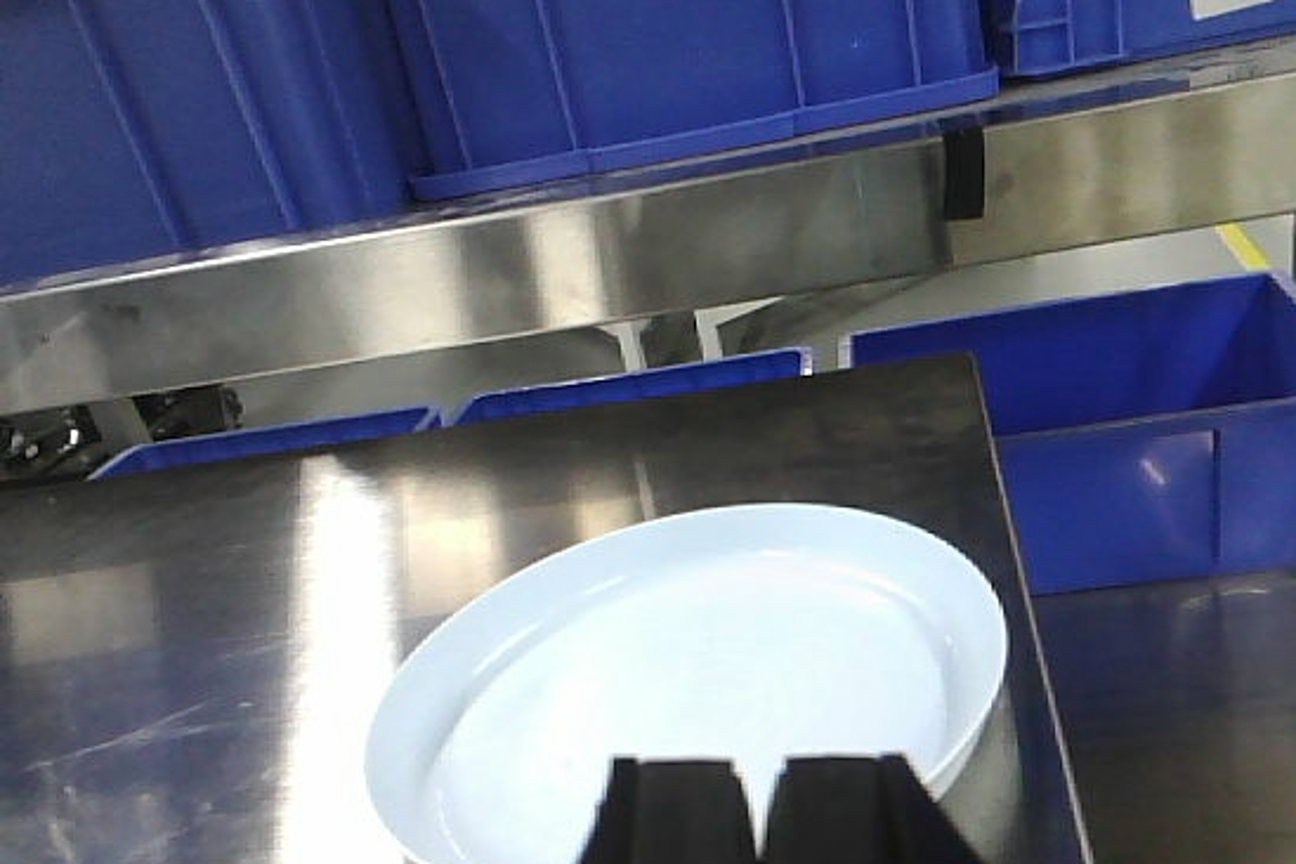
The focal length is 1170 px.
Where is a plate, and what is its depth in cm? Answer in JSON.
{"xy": [751, 638], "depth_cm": 37.5}
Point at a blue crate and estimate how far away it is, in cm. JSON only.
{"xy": [1188, 428], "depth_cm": 100.4}
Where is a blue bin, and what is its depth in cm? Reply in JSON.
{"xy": [206, 119], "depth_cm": 59.1}
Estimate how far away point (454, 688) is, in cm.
37.0
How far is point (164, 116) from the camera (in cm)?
59.2
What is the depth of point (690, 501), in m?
0.47
